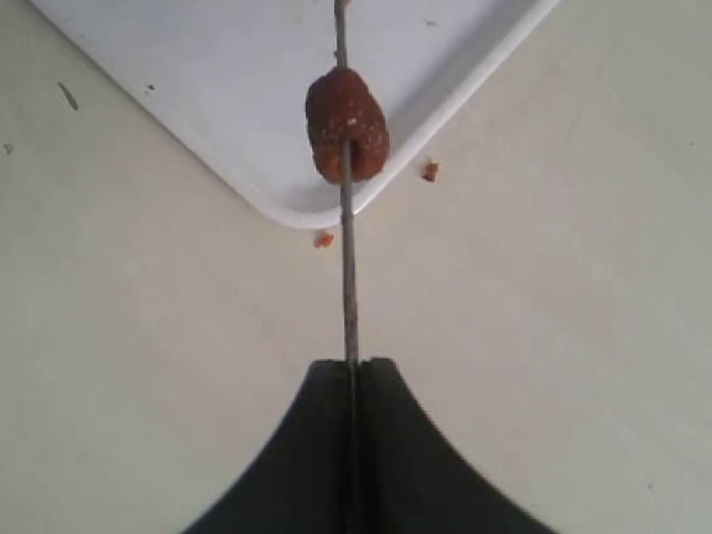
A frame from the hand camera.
Q: distance camera the spot at [84, 464]
(in inches)
A: 9.5 inches
Q: How far would I have to move to get from the spot at [618, 519] to the spot at [523, 310] in a straight line, in inches?
A: 3.2 inches
Q: Estimate how far from the lens the spot at [523, 310] is. (in inches)
A: 9.8 inches
Q: Camera distance of the spot at [551, 305], in inches?
A: 9.8 inches
Q: Let me know the depth of the spot at [618, 519]. (in inches)
A: 9.5 inches
